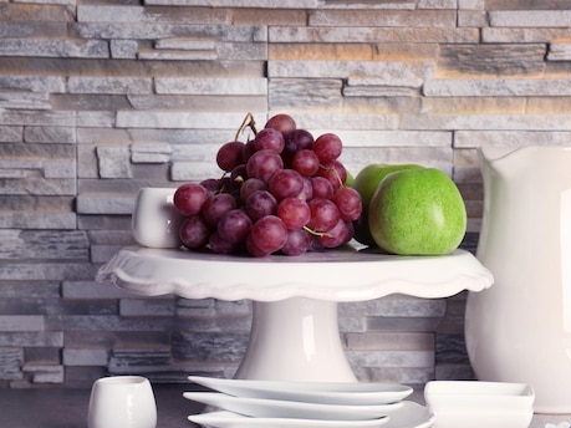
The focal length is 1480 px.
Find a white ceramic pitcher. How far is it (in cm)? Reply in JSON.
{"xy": [557, 274], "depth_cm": 120.1}
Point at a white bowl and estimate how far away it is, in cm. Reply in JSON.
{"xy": [480, 409], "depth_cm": 112.0}
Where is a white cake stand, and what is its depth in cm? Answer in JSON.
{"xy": [294, 296], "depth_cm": 105.4}
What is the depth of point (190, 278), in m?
1.043
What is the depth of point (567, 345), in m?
1.195
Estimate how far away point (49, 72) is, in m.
1.300
